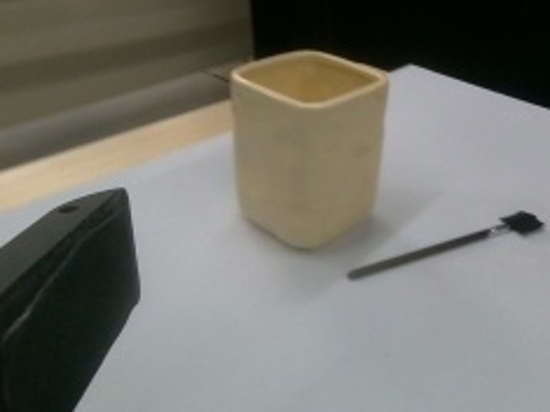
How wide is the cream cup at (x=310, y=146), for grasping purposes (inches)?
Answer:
3.8 inches.
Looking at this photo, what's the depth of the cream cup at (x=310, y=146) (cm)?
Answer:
30.0 centimeters.
